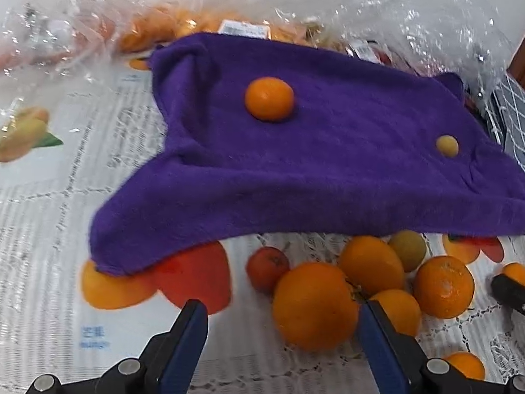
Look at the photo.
[request] Tell which is farther away: the orange fruit at pixel (314, 308) or the smaller yellow fruit at pixel (409, 244).
a. the smaller yellow fruit b. the orange fruit
[reply] a. the smaller yellow fruit
[request] I'd like the distance from the camera to the purple cloth.
a. 6 inches b. 15 inches c. 23 inches d. 10 inches
[reply] d. 10 inches
[request] Would a 0.77 inches slot accommodate the orange fruit at pixel (314, 308) widthwise?
a. No b. Yes
[reply] a. No
